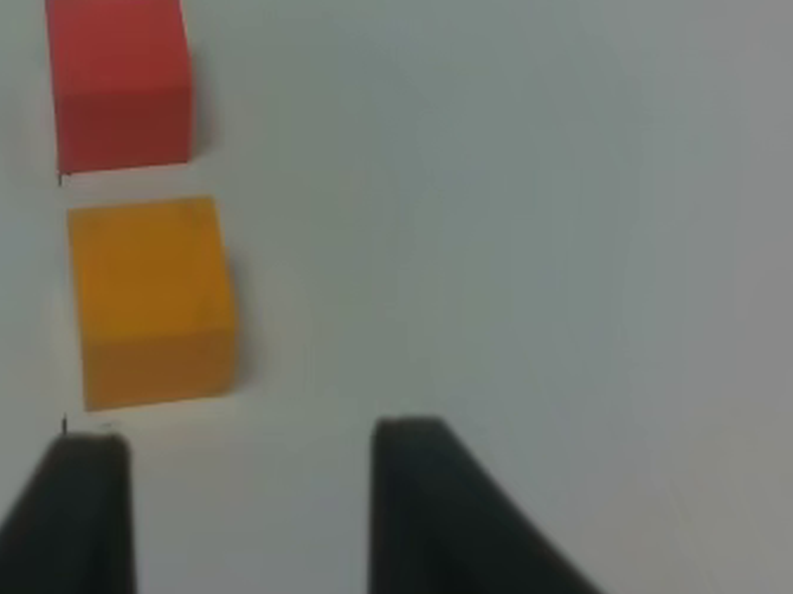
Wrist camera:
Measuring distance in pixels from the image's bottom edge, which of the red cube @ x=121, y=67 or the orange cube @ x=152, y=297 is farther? the red cube
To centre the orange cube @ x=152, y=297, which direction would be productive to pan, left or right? left
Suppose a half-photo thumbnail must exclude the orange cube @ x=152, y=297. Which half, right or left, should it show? right
